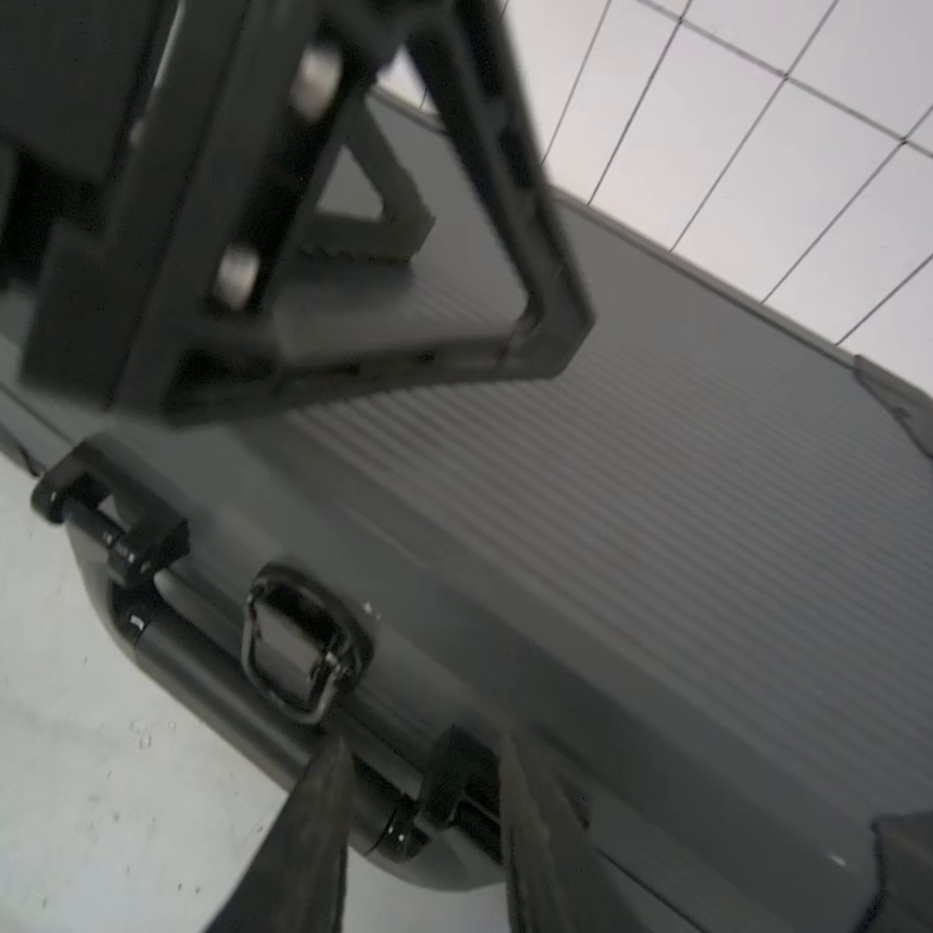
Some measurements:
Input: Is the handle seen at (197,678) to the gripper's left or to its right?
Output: left
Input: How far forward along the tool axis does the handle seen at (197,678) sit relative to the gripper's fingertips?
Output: 4.4 centimeters
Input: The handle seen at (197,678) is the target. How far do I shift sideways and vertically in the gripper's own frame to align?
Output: left 7.0 centimeters, down 2.7 centimeters
